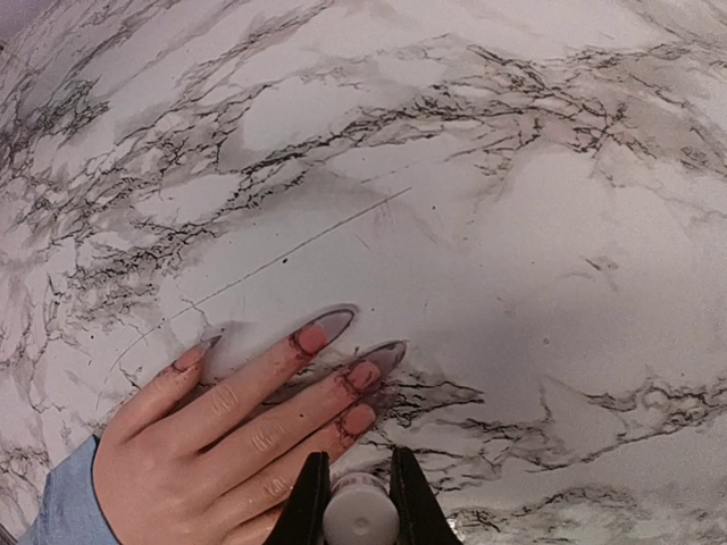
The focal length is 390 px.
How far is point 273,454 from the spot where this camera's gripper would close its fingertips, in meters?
0.051

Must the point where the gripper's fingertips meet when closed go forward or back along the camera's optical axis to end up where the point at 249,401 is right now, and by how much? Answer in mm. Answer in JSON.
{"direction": "forward", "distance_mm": 43}

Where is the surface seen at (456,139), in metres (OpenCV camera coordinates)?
(0.043, -0.055, 0.155)

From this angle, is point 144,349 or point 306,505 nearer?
point 306,505

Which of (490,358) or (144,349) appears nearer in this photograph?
(490,358)

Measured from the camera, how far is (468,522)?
123 millimetres

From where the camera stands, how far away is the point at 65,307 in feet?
0.699

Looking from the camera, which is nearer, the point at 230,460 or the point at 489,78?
the point at 230,460

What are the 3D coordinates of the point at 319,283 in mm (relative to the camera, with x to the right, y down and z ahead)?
(-14, 6, 160)

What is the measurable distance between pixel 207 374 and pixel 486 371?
0.398 ft

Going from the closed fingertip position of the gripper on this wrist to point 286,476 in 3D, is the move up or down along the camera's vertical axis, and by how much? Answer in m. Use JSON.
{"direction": "down", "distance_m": 0.024}

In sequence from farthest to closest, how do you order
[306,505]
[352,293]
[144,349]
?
[144,349] > [352,293] > [306,505]

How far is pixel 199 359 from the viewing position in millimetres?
150

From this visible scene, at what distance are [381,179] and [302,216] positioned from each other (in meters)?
0.037

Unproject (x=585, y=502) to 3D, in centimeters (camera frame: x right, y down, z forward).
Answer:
(8.7, 8.8, 11.1)

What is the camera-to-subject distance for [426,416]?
0.450 ft

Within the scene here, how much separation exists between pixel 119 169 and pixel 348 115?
0.514ft

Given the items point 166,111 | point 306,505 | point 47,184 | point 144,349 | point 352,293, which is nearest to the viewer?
point 306,505

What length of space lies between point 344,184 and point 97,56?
1.007ft

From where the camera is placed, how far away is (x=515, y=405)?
0.421 ft

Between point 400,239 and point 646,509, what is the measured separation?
151 mm

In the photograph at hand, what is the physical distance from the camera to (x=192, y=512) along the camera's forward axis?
0.405 ft

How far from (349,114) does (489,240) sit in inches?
3.40

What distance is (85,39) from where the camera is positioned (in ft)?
0.977

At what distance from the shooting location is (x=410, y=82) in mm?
167

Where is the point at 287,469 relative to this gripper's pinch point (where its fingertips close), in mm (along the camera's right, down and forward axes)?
(-25, 22, 37)

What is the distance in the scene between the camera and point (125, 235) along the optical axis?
0.203 metres
